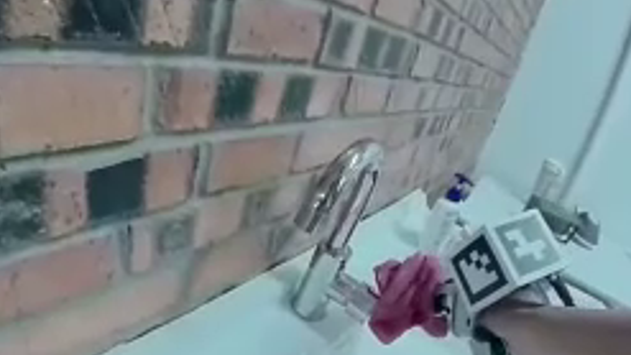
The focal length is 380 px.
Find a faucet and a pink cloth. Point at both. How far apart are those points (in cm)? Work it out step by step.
Faucet: at (343, 187), depth ~ 30.9 cm
Pink cloth: at (407, 287), depth ~ 46.1 cm
Gap across the image ~ 15.7 cm
Depth gap = 46.1 - 30.9 = 15.2 cm
Distance = sqrt(gap across the image**2 + depth gap**2) = sqrt(15.7**2 + 15.2**2) = 21.9 cm
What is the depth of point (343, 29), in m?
0.361
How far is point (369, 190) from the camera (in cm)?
41.2
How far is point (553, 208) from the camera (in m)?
1.101
